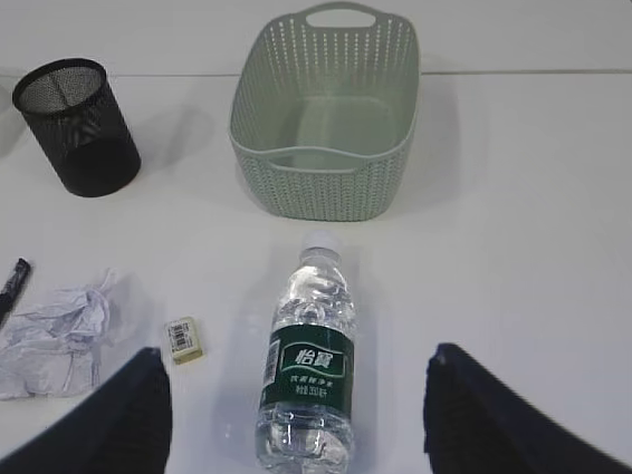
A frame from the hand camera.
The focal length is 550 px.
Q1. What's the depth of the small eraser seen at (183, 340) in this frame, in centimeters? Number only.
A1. 41.8

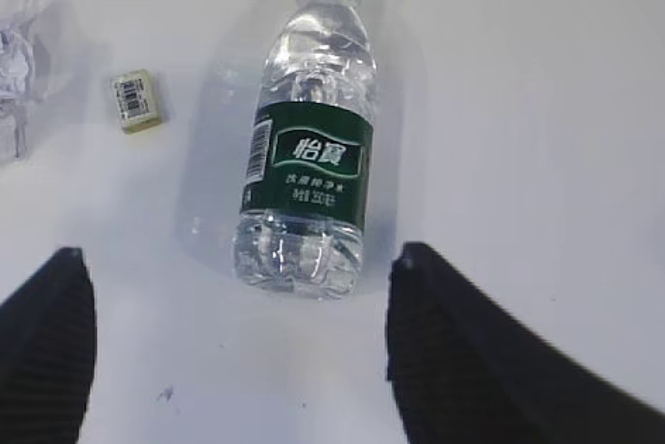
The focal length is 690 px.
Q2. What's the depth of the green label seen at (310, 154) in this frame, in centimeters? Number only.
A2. 31.5

